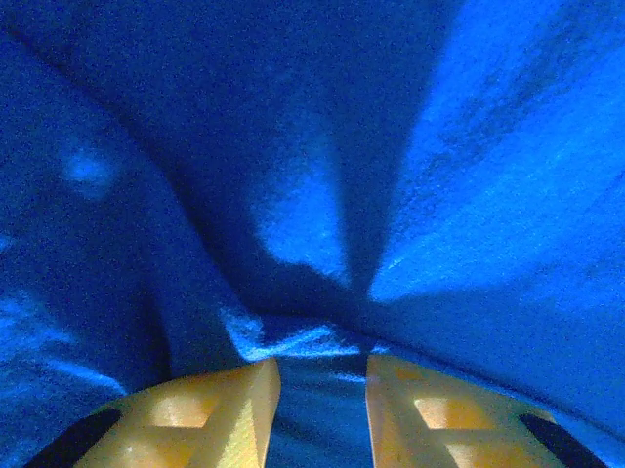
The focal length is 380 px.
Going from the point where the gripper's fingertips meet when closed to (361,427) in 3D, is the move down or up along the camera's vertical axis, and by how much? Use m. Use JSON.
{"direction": "down", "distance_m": 0.020}

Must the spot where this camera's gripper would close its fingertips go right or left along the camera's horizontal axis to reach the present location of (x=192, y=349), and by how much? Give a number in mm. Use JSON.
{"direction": "left", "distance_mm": 28}

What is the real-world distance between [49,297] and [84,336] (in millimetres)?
11

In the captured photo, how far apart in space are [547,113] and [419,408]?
6.2 cm

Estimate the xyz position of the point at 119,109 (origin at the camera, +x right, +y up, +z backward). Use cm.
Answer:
(-3.4, 2.2, -6.7)

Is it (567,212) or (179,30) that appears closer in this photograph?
(179,30)

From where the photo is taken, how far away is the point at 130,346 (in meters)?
0.082

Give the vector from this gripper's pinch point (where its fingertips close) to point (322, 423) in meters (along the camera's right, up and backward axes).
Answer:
(0.002, -0.018, -0.010)

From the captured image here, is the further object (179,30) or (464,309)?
(464,309)

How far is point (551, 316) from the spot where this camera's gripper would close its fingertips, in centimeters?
6.1

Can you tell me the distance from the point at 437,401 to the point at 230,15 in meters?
0.077

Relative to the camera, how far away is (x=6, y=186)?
69 mm

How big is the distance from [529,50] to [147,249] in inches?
3.22

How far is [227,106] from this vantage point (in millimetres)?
70

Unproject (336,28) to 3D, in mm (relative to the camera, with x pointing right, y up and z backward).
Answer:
(4, 36, -66)

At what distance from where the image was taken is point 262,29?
65mm

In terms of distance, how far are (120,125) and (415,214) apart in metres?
0.060

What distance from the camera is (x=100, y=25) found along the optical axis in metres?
0.061

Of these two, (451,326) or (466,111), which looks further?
(451,326)

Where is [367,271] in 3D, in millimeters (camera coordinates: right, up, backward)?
(12, -8, -85)

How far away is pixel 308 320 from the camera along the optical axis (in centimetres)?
8.8

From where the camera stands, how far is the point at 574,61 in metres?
0.069

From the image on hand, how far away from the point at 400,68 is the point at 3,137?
7.2cm

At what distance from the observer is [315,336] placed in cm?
8.7

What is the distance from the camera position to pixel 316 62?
0.224ft
